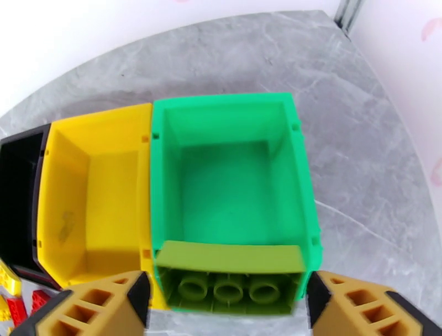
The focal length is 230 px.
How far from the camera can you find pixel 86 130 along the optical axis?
198 mm

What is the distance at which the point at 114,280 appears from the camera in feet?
0.25

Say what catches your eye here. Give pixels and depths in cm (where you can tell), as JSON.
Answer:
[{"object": "green lego", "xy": [232, 270]}, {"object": "green bin", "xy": [238, 105], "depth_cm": 18.9}]

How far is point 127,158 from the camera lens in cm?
25.2

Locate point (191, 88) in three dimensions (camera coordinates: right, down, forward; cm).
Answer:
(-4.5, -10.4, 28.3)

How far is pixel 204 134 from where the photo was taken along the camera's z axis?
0.23m

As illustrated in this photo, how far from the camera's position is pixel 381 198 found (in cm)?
23.8

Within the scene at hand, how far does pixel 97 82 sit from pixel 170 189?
235 millimetres

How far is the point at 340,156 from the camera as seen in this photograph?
255 millimetres

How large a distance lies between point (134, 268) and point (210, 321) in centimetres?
9.7

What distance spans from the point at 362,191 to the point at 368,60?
0.957 feet

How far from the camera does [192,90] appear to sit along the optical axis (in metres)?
0.28

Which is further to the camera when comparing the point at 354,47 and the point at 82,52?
the point at 354,47

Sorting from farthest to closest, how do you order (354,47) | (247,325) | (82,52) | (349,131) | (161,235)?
1. (354,47)
2. (82,52)
3. (349,131)
4. (247,325)
5. (161,235)

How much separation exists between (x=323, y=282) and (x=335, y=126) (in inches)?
9.25

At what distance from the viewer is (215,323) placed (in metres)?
0.20

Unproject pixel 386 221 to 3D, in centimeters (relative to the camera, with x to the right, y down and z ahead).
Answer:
(19.8, 6.4, 22.9)

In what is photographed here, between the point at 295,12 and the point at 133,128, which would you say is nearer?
the point at 133,128
